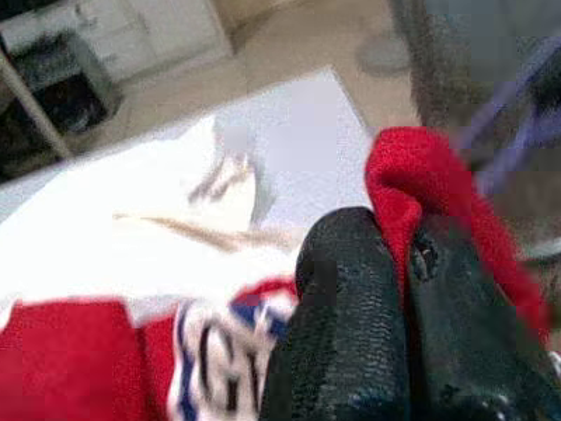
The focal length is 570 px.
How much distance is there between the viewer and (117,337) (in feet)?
0.91

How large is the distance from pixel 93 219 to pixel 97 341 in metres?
0.14

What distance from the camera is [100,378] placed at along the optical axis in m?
0.26

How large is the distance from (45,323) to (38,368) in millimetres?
35

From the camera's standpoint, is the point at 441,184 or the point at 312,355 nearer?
the point at 312,355

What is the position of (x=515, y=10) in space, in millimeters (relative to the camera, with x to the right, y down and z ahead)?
(233, -199, 542)

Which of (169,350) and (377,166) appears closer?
(377,166)

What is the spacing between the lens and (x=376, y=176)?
8.5 centimetres

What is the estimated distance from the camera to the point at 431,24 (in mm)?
617

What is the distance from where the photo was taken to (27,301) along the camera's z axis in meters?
0.37

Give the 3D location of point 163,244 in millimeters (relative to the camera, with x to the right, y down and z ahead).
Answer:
(-74, 22, 378)

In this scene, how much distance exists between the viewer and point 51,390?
0.26 metres

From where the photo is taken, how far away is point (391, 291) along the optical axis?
0.221ft

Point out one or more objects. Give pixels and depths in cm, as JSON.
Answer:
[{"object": "red shirt", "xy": [442, 173], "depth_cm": 8.4}]

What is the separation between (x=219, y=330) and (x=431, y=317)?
19.4 cm

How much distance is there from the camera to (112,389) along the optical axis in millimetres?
254

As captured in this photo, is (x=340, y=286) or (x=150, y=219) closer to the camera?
(x=340, y=286)
